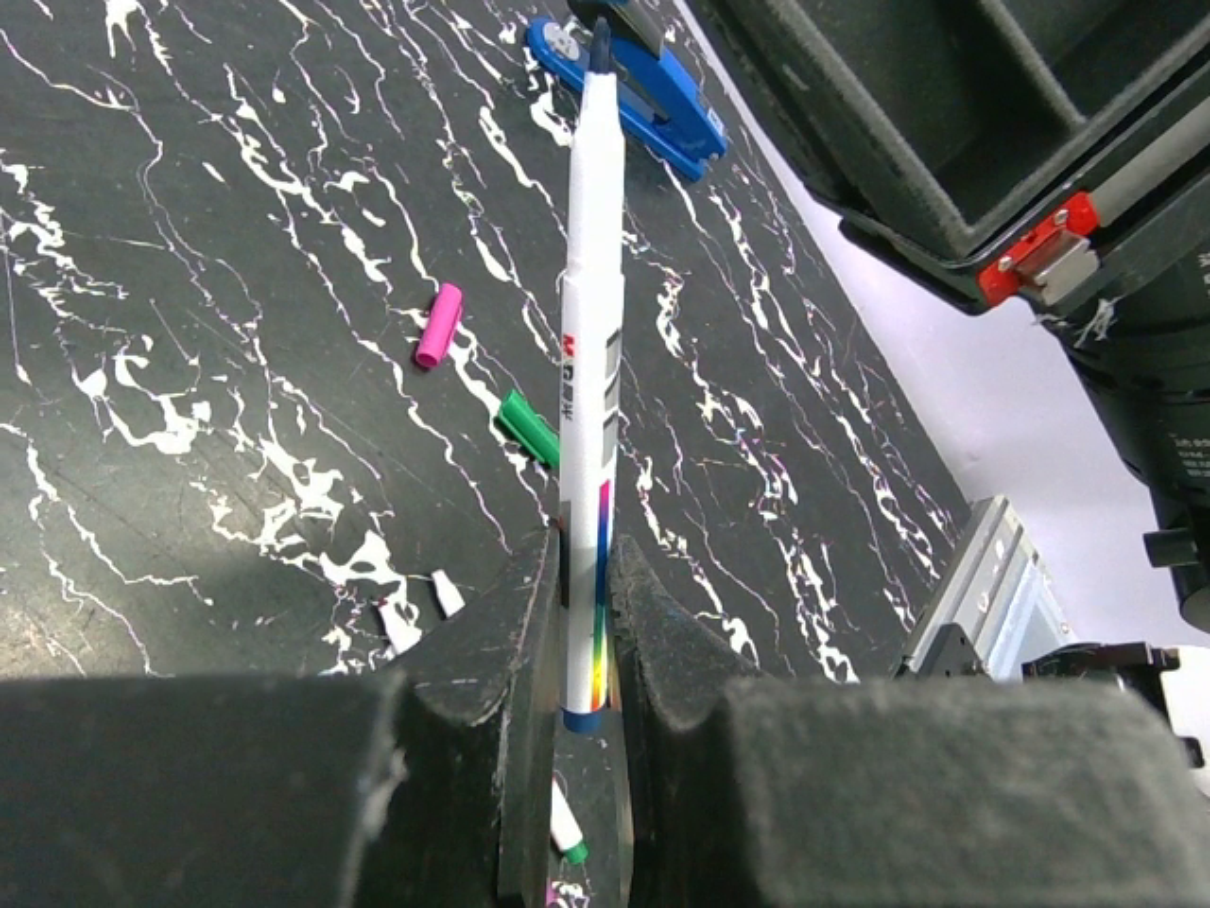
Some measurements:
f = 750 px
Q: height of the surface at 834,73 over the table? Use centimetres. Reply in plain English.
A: It's 23.8cm up.
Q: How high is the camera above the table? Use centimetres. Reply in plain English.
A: The camera is at 27.4cm.
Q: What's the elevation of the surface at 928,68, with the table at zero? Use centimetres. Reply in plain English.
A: It's 24.4cm up.
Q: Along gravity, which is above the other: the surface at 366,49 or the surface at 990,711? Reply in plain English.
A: It's the surface at 990,711.
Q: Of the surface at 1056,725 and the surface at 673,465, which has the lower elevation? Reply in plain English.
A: It's the surface at 673,465.
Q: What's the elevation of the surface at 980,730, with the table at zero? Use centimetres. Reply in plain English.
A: Its height is 25.6cm.
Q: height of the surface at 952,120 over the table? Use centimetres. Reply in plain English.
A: It's 24.3cm up.
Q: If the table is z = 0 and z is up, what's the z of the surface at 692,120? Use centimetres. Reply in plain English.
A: It's 3.3cm up.
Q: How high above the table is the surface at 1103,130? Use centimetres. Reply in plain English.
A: It's 25.8cm up.
